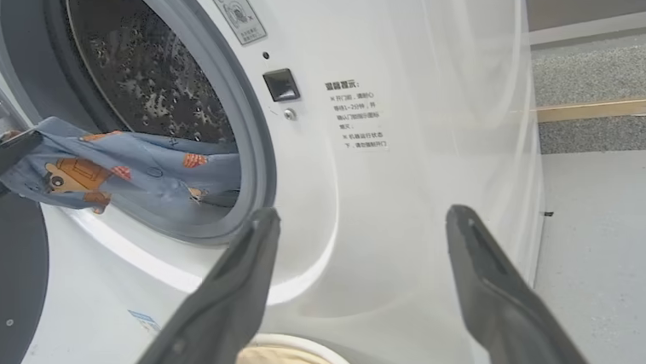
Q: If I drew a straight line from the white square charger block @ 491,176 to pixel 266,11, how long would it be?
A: I can't answer that: there isn't a white square charger block in the photo.
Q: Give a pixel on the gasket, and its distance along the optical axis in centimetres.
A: 243,126, 32.6 centimetres
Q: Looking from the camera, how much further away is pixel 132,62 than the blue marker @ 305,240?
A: I can't find the blue marker in this picture.
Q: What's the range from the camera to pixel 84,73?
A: 50.4 centimetres.
